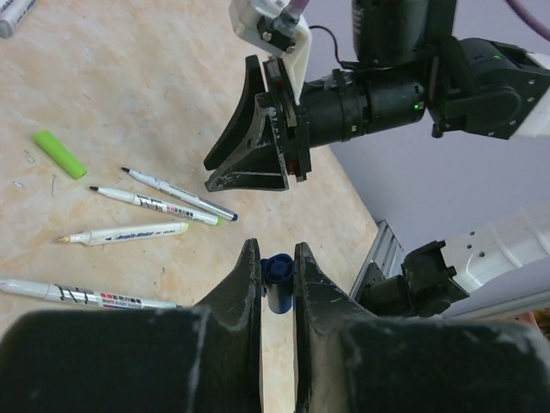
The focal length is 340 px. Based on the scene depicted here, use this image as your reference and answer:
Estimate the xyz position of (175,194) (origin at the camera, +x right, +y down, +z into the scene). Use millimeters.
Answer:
(-102, -13, 330)

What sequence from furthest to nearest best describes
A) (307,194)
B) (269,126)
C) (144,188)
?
(307,194)
(144,188)
(269,126)

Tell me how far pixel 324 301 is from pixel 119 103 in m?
0.33

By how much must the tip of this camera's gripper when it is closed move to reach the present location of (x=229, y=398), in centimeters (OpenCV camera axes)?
(-0.9, 1.3, -9.3)

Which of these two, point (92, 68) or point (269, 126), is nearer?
point (269, 126)

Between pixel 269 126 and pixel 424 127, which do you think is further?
pixel 424 127

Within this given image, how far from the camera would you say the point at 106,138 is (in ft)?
0.99

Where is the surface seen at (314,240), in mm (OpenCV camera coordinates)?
(55, 52, 519)

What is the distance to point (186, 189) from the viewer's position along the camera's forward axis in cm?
35.4

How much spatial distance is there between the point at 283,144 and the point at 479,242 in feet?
1.08

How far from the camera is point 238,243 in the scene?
37.9cm

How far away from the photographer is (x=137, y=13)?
1.394ft

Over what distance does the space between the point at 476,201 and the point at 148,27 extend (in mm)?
703

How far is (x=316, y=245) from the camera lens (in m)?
0.51

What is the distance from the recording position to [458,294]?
453 mm

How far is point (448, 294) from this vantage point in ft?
1.50

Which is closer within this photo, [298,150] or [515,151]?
[298,150]

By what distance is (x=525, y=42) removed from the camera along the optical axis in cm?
60.2

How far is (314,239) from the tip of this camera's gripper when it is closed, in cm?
37.6

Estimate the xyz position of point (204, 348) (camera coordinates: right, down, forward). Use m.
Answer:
(-0.009, 0.018, 0.042)

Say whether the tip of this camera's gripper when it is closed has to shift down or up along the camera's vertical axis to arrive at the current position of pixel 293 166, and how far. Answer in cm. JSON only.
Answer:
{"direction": "up", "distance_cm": 5.6}

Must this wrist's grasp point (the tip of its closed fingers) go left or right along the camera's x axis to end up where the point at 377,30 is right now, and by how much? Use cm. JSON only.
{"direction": "right", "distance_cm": 7.0}

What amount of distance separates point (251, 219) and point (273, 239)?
4.2cm

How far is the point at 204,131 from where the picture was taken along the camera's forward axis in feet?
1.40

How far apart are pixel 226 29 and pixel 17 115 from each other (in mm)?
461

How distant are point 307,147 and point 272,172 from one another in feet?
0.15

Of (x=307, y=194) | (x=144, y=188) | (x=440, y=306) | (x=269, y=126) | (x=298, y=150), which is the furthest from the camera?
(x=307, y=194)
